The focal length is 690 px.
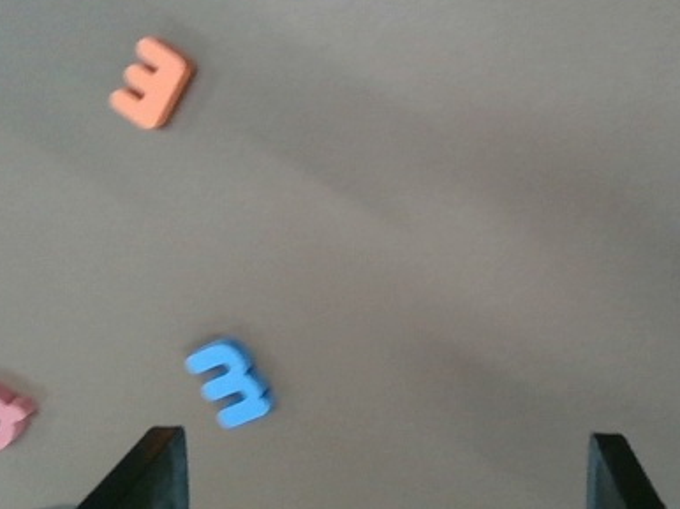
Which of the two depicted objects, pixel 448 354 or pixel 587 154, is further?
pixel 448 354

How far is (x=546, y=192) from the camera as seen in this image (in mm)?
250

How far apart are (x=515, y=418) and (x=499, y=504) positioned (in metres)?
0.04

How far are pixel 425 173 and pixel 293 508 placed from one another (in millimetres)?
168

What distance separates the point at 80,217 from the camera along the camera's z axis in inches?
11.91

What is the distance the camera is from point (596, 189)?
0.24 metres

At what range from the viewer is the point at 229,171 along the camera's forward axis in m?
0.28

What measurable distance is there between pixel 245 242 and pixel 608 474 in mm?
188

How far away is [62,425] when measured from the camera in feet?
1.11

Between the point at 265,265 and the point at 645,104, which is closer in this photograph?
the point at 645,104

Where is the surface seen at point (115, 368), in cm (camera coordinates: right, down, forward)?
(-9.8, 5.0, 32.2)

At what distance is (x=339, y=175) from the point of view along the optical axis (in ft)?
0.88

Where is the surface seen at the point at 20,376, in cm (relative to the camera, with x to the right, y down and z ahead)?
(-14.4, 5.5, 33.6)

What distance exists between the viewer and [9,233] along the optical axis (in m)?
0.31

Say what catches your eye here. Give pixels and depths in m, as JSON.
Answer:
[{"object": "orange letter", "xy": [150, 81], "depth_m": 0.268}, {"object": "blue letter", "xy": [229, 383], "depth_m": 0.301}]

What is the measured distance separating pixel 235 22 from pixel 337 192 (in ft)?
0.25

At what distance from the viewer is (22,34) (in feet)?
0.93

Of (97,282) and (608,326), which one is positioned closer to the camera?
(608,326)
